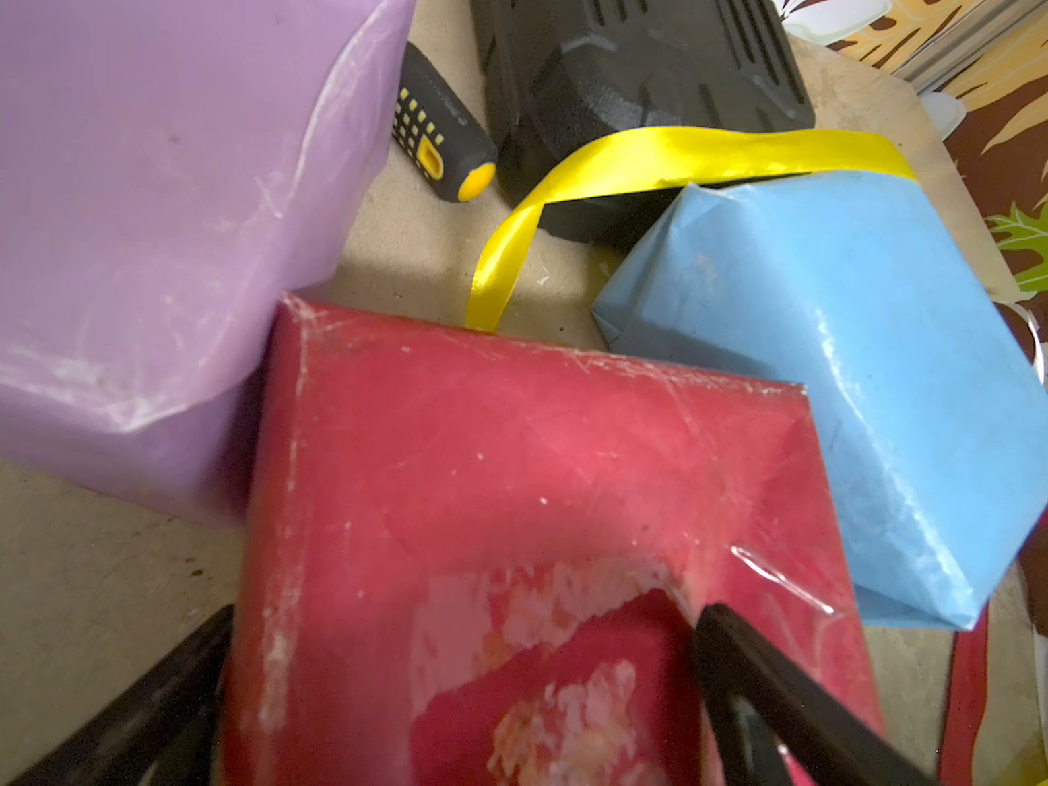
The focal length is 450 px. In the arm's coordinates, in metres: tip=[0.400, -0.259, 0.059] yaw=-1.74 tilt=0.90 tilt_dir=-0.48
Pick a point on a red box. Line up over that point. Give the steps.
Red box: pixel (536, 467)
Spot straight below the gripper: (479, 633)
Error right in the picture ~ 0.001 m
Error up in the picture ~ 0.029 m
Picture right, in the arm's axes = (cos(yaw), sin(yaw)) = (cos(-1.74), sin(-1.74)) = (-0.168, -0.986)
Picture up, in the arm's axes = (-sin(yaw), cos(yaw)) = (0.986, -0.168)
Move = error right * picture right + error up * picture up = 0.001 * (-0.168, -0.986) + 0.029 * (0.986, -0.168) = (0.028, -0.006) m
Goal = tip + move = (0.400, -0.259) + (0.028, -0.006) = (0.428, -0.265) m
Length of the move = sqrt(0.028**2 + (-0.006)**2) = 0.029 m
Lined up before the move (within 0.02 m)? 0.029 >= 0.02, so no
